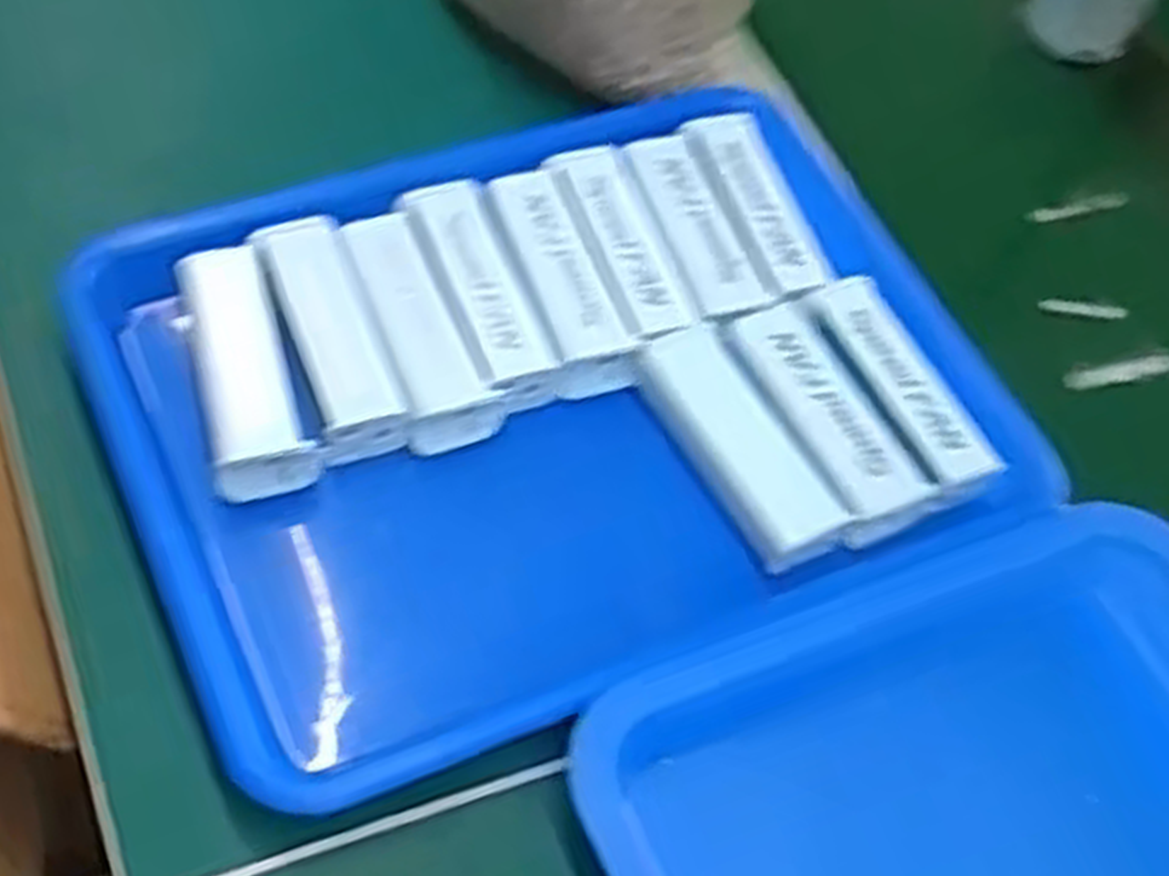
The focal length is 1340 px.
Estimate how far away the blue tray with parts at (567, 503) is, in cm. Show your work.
Endpoints: (152, 589), (937, 299)
Physical size ≈ 33.3 cm
Size in pixels = √((937 − 152)² + (589 − 299)²) = 837 px
Distance = focal length × physical size / size in pixels = 1340 × 33.3 / 837 = 53.3 cm
